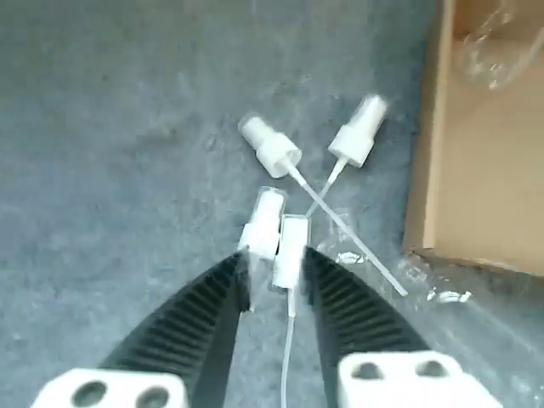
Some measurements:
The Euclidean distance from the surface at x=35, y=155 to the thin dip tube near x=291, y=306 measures 7.8 inches.
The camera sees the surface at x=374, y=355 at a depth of 3.2 inches.
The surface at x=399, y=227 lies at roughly 9.1 inches from the camera.
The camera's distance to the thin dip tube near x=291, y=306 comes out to 9.0 inches.
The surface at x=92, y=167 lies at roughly 10.1 inches from the camera.
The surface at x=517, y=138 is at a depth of 9.4 inches.
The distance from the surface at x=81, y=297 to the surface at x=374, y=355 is 8.4 inches.
